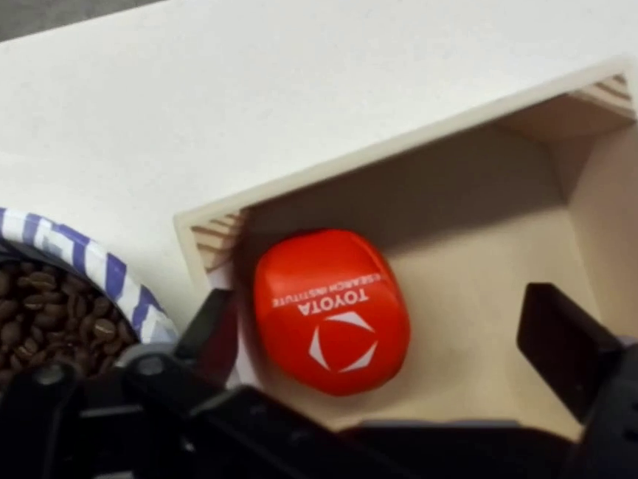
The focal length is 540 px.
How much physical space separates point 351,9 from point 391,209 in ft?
0.254

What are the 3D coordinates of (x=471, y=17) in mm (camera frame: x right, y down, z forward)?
(56, -83, 208)

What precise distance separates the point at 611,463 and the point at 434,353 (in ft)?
0.443

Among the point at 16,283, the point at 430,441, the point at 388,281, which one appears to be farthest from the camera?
the point at 16,283

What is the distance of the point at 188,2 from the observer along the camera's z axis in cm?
20.6

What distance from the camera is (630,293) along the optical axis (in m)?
0.201

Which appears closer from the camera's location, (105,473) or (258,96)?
(105,473)

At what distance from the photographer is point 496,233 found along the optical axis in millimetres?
212

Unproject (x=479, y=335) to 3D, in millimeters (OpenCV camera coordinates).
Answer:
(61, 37, 214)

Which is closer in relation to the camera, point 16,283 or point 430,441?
point 430,441

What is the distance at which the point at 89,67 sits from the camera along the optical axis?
0.207 metres

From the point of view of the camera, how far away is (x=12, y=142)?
209mm

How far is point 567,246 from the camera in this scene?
0.213m

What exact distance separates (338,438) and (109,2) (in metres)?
1.185

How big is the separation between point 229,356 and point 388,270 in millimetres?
59

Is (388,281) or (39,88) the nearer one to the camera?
(388,281)

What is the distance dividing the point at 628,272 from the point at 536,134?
0.057m

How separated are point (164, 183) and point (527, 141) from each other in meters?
0.140

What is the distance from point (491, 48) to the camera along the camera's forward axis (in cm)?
20.9

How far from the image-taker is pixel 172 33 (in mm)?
207

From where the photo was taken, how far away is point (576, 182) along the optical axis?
8.07 inches

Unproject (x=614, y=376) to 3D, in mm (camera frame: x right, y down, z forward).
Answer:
(55, 26, 107)

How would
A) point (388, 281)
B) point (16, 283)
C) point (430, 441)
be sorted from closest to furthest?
1. point (430, 441)
2. point (388, 281)
3. point (16, 283)
